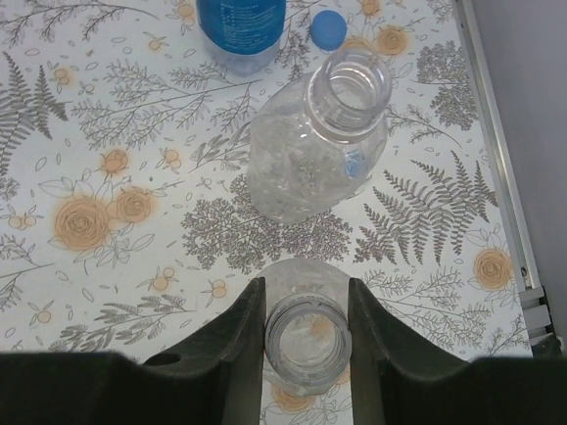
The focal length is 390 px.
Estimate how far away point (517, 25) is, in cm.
36.9
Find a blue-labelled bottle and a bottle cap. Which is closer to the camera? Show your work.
Blue-labelled bottle: pixel (242, 29), depth: about 26.2 cm
Bottle cap: pixel (329, 28), depth: about 34.4 cm
Compare the depths: 26.2 < 34.4
Answer: blue-labelled bottle
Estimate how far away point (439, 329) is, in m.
0.35
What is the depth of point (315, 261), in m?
0.34
